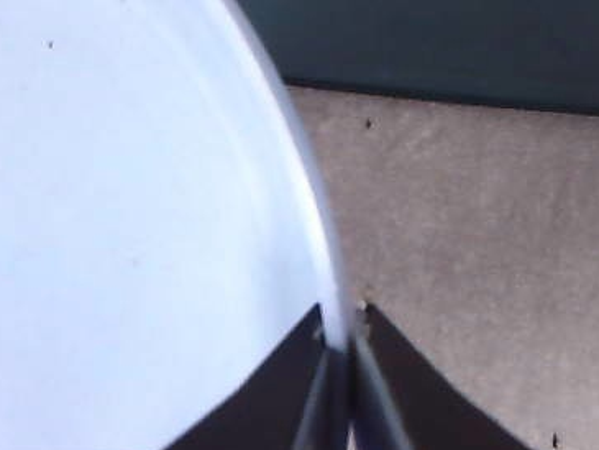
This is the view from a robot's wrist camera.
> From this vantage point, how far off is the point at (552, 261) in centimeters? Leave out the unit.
32
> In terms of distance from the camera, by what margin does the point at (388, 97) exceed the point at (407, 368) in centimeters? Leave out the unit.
26
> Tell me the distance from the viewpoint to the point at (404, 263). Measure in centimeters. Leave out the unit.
34
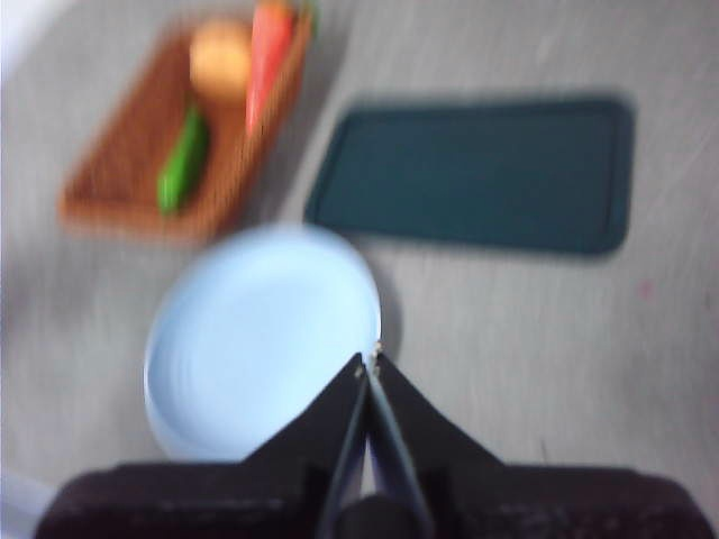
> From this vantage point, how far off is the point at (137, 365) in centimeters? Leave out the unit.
44
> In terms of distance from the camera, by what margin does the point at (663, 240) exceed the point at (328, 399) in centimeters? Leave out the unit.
26
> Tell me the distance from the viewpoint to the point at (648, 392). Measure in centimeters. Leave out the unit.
32
